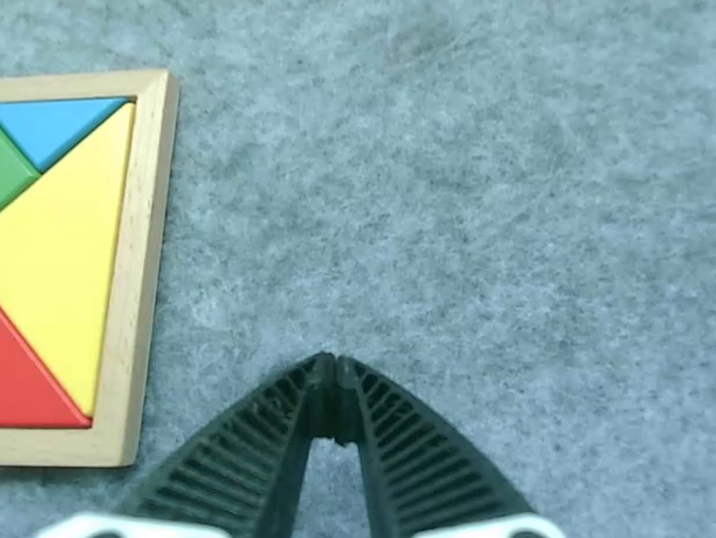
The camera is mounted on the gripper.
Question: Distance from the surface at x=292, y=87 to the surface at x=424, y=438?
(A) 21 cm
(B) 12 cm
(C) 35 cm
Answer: B

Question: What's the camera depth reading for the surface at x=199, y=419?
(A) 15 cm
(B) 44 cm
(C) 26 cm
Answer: A

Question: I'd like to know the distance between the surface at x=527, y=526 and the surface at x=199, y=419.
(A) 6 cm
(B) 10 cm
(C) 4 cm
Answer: B

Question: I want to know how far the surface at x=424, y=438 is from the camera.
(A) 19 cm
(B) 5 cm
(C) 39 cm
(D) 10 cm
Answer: D

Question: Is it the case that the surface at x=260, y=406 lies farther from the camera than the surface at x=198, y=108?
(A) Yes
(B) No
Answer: B

